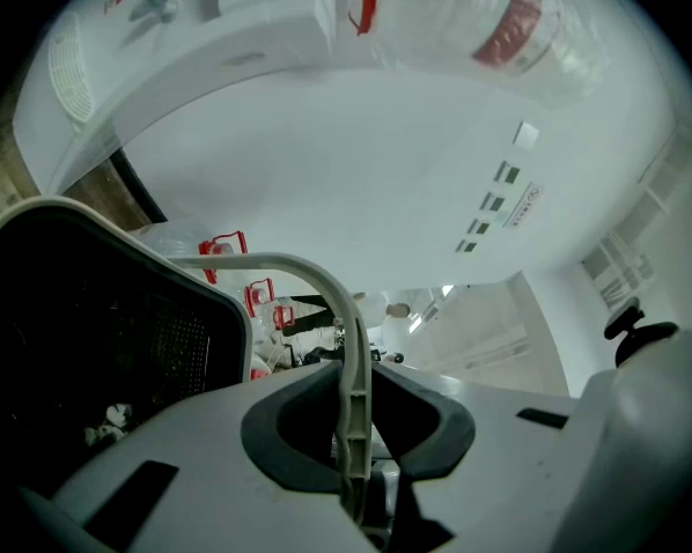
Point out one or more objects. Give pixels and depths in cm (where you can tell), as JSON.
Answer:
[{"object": "handle strip", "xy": [352, 384], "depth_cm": 9.2}, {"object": "container", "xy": [104, 355]}]

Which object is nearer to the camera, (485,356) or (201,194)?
(201,194)

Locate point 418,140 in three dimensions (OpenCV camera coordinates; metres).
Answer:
(0.206, -0.394, 0.406)

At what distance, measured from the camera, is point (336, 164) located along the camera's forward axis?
0.472 meters

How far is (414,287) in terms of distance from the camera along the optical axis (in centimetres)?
109.2

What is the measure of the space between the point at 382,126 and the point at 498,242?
83.1cm

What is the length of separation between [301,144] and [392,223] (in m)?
0.431

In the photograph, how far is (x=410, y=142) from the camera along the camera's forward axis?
1.360ft

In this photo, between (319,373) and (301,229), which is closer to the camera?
(319,373)

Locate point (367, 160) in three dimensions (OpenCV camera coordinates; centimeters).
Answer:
(6.2, -34.7, 46.2)

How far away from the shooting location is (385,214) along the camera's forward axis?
0.629 metres

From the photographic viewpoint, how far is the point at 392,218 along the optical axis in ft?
2.109

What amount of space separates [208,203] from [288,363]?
2072mm

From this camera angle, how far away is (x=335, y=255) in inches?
31.61

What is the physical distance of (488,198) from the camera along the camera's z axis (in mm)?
542

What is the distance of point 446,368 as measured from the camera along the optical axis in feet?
12.509

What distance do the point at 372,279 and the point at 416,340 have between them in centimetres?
505.8

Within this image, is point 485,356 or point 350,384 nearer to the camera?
point 350,384
